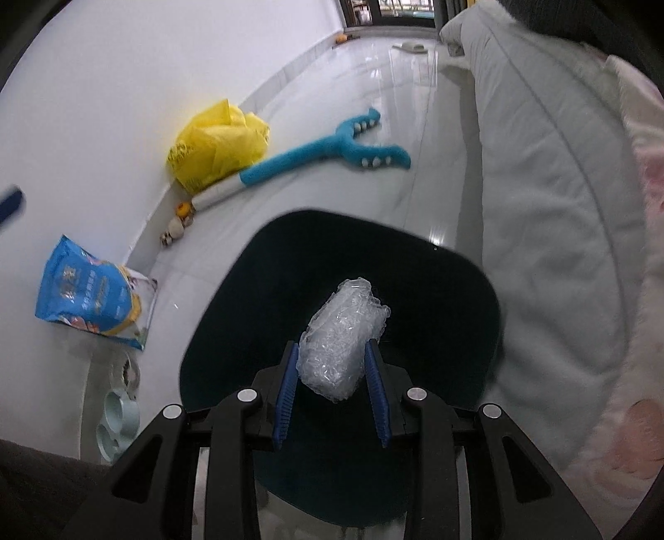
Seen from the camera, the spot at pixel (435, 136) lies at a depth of 60.9cm.
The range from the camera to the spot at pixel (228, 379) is 23.9cm.
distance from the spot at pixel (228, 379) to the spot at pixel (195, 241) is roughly 54.3cm
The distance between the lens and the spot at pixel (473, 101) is 65.4cm.
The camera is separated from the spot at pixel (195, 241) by 65.0cm.
